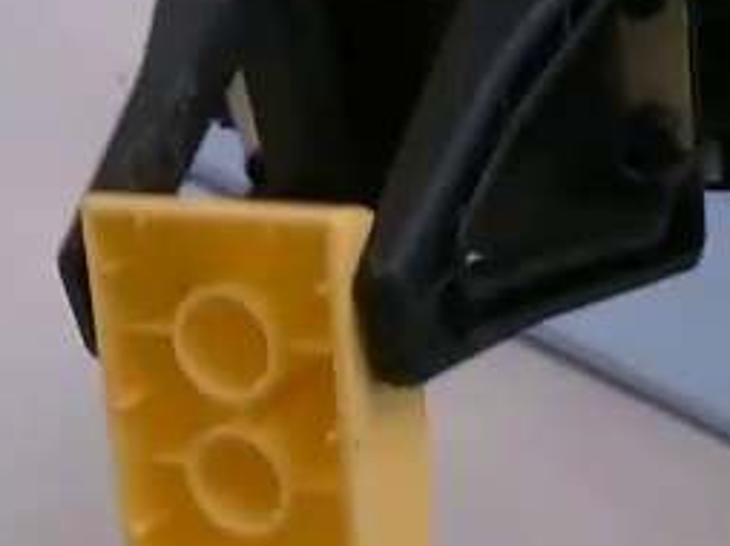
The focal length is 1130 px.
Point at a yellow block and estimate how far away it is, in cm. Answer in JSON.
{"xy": [234, 418], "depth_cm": 12.1}
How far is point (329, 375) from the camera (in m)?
0.116
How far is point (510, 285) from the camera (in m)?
0.136
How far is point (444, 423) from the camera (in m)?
0.471
